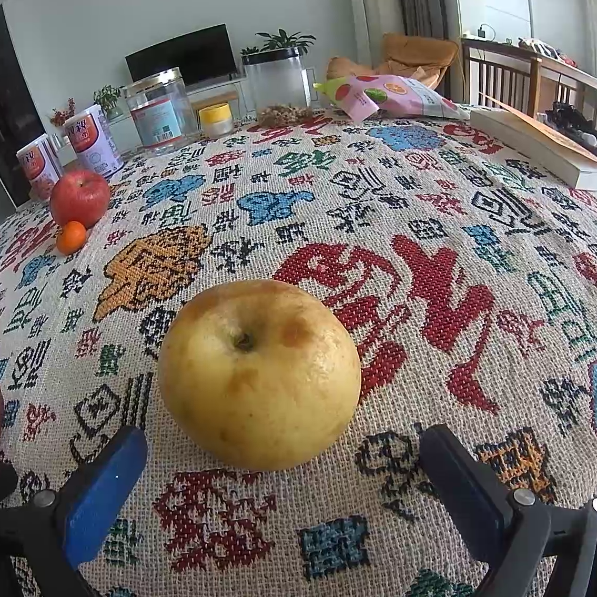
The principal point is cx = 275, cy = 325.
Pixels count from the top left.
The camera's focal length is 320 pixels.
<question>Report x, y, z in cm for the yellow apple, relative to the camera, with axes x right, y down, z forward.</question>
<answer>-0.6, 1.0, 8.6</answer>
